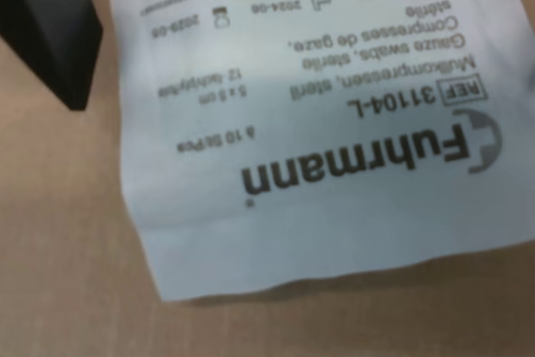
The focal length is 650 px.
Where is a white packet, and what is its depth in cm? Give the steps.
Pixel: (338, 109)
Edges: (121, 90), (527, 22)
Size in the image = √((527 - 121)² + (90 - 22)²) = 412 px
Real size ≈ 7.0 cm
Depth = focal length × real size / size in the image = 650 × 7.0 / 412 = 11.0 cm
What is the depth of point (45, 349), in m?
0.113
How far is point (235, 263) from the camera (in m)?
0.103
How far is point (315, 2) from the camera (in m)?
0.113
